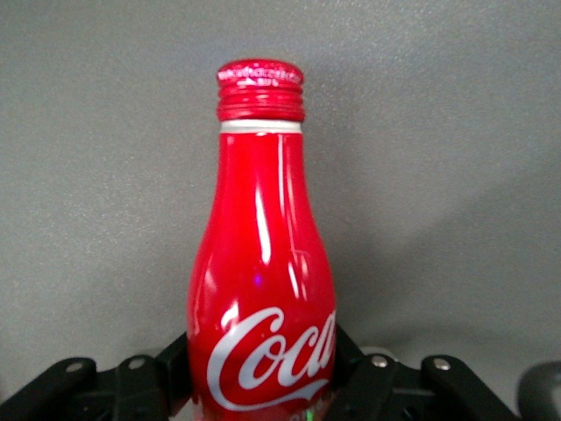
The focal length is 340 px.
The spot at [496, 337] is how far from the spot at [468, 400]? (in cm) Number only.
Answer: 7.5
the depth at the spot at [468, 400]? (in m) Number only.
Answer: 0.084
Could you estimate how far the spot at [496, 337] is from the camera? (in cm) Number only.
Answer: 14.4
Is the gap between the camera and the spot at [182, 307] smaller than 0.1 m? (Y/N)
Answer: N.
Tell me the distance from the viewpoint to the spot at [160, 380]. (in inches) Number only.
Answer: 3.9
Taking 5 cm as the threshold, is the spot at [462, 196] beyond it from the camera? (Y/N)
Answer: Y.
